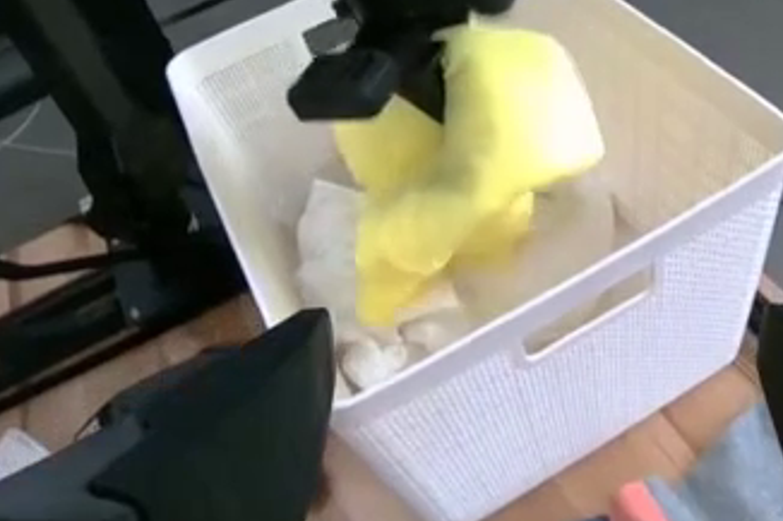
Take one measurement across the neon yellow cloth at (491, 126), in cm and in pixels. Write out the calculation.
Real size ≈ 18.5 cm
Opposite edges: (355, 251), (569, 57)
Size in the image = √((569 - 355)² + (251 - 57)²) = 289 px
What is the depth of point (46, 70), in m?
0.55
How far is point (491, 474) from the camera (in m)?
0.48
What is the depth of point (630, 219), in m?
0.65
